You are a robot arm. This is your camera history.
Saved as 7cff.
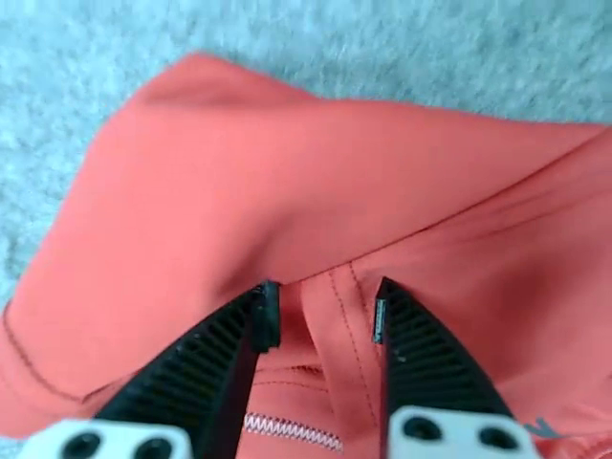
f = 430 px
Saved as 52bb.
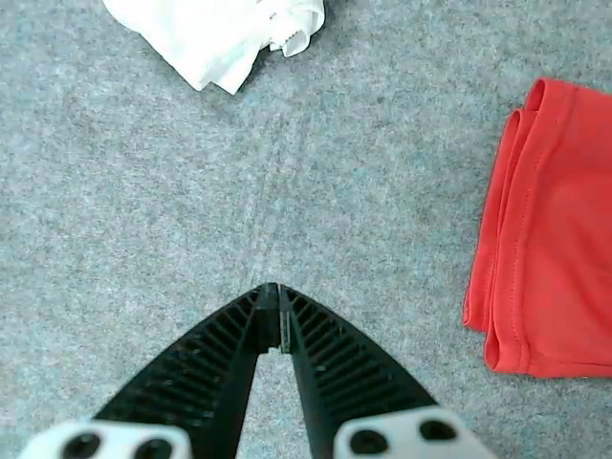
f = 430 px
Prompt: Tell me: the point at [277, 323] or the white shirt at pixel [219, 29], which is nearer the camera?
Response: The point at [277, 323]

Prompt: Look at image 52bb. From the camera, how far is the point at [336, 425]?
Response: ~78 mm

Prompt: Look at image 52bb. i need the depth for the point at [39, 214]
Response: ~264 mm

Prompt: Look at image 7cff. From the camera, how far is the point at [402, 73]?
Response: ~124 mm

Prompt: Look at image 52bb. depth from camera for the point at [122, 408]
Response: ~81 mm

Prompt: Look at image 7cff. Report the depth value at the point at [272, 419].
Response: ~143 mm

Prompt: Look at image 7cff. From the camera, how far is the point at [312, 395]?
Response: ~140 mm

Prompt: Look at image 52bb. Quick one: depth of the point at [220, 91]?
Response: ~249 mm

